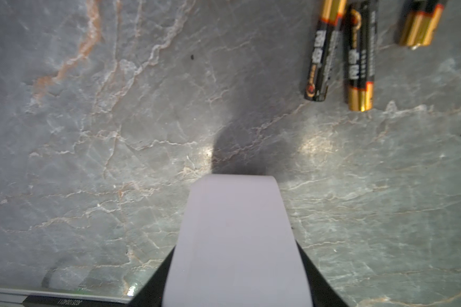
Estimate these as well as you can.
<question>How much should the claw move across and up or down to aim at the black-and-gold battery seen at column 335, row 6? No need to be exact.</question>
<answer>0.04 meters to the right and 0.10 meters up.</answer>
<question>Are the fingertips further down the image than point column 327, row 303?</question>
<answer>No.</answer>
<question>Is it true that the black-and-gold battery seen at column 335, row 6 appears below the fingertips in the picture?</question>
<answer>No.</answer>
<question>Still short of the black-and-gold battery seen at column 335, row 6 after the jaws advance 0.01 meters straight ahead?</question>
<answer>Yes.</answer>
